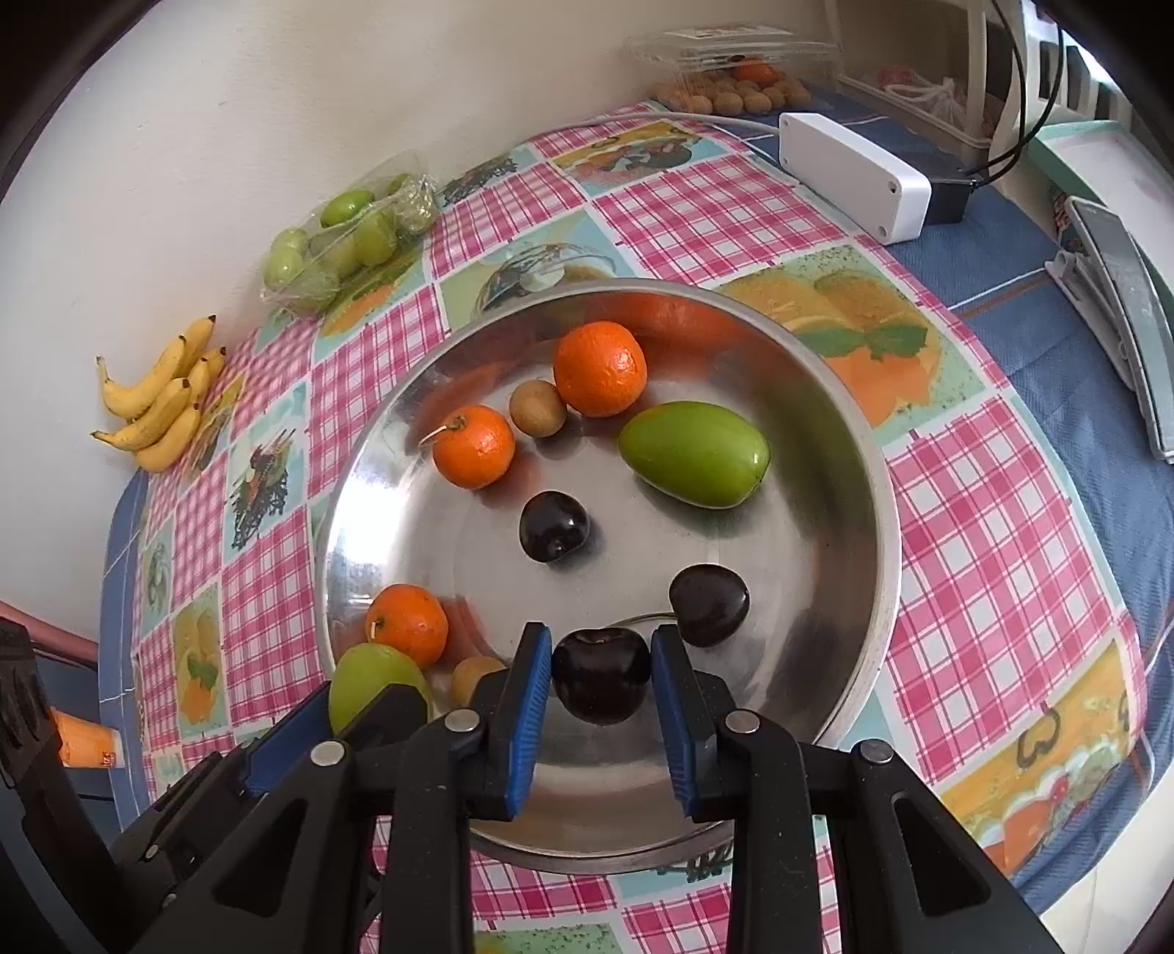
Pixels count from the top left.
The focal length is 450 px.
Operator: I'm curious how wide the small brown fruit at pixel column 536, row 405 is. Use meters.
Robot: 0.022 meters
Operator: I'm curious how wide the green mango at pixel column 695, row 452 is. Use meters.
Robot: 0.035 meters
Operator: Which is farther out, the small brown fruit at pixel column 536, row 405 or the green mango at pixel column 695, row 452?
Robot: the small brown fruit
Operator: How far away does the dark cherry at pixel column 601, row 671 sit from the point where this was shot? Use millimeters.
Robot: 119 millimeters
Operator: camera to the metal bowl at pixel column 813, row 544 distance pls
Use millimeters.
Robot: 148 millimeters
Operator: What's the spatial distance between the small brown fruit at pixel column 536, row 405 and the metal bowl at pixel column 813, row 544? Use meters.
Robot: 0.123 meters
